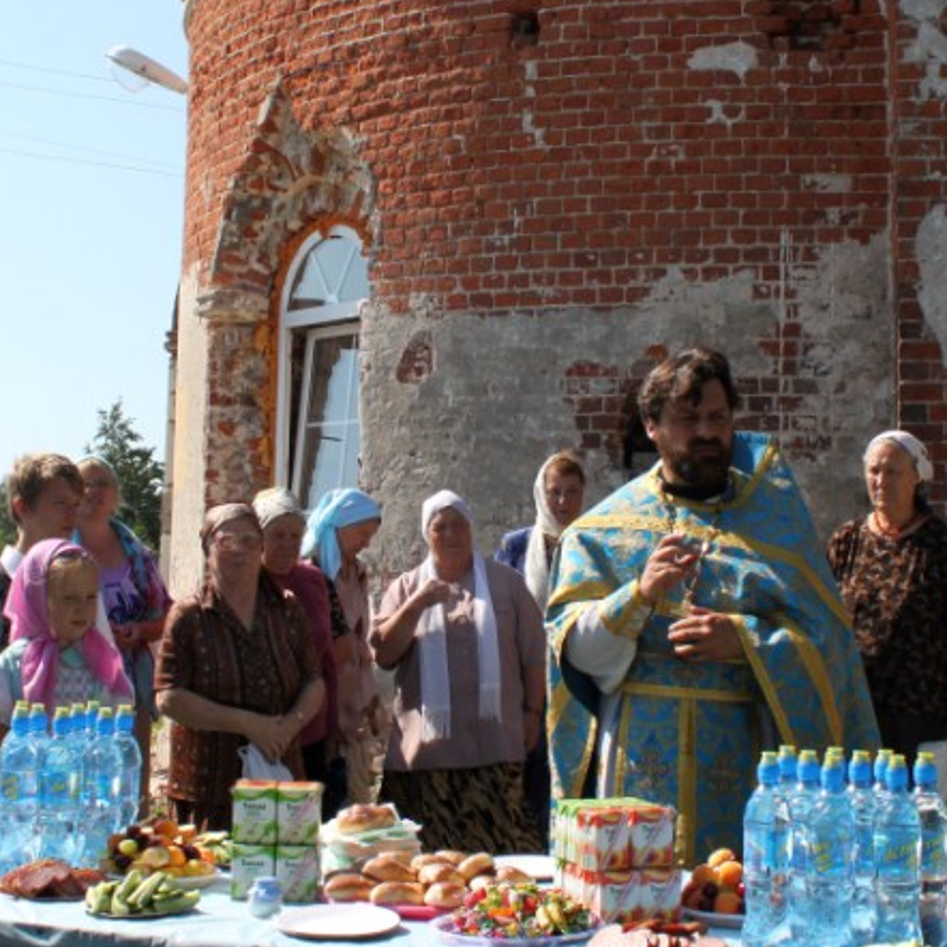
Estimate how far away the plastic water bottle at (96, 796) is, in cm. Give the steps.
Endpoints: (104, 706), (97, 867)
Real size ≈ 37.7 cm
Size in pixels = √((104 − 97)² + (867 − 706)²) = 161 px
Focal length ≈ 1880 px
Distance from the camera = focal length × real size ÷ size in pixels = 1880 × 37.7 ÷ 161 = 440.2 cm
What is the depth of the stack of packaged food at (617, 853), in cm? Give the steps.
Endpoints: (554, 871), (683, 872)
Real size ≈ 24.6 cm
Size in pixels = √((683 − 554)² + (872 − 871)²) = 129 px
Distance from the camera = focal length × real size ÷ size in pixels = 1880 × 24.6 ÷ 129 = 358.5 cm
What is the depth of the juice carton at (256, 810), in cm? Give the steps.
Endpoints: (253, 781), (253, 846)
Real size ≈ 13.8 cm
Size in pixels = 846 − 781 = 65 px
Distance from the camera = focal length × real size ÷ size in pixels = 1880 × 13.8 ÷ 65 = 399.1 cm
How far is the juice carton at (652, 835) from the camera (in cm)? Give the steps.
Endpoints: (651, 803), (651, 871)
Real size ≈ 13.1 cm
Size in pixels = 871 − 803 = 68 px
Distance from the camera = focal length × real size ÷ size in pixels = 1880 × 13.1 ÷ 68 = 362.2 cm
